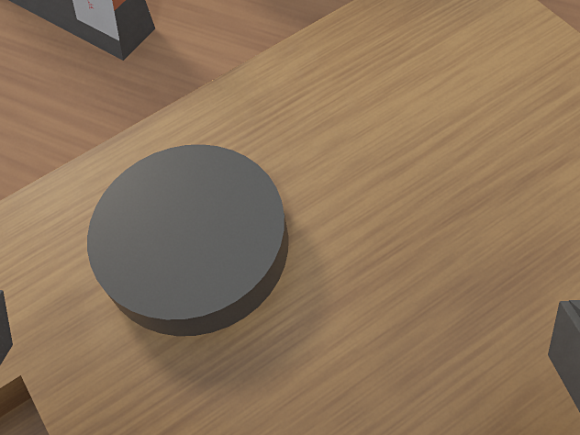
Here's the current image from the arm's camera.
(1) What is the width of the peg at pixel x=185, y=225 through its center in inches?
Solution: 1.6 inches
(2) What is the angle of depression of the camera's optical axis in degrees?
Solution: 60 deg
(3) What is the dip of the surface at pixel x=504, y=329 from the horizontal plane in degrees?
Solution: 0 deg
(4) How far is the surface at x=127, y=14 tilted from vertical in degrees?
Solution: 0 deg
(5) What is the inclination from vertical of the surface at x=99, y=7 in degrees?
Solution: 13 deg
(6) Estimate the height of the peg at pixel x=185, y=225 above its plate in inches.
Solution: 0.4 inches
